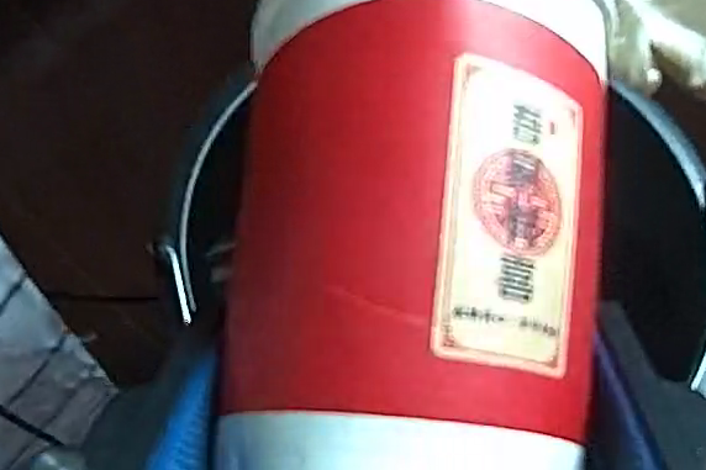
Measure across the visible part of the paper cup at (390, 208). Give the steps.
Real size ≈ 5.1 cm
Opposite edges: (238, 197), (603, 224)
Size in pixels = √((603 − 238)² + (224 − 197)²) = 366 px
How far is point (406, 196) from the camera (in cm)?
9.0
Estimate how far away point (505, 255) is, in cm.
8.9
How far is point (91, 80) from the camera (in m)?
0.594
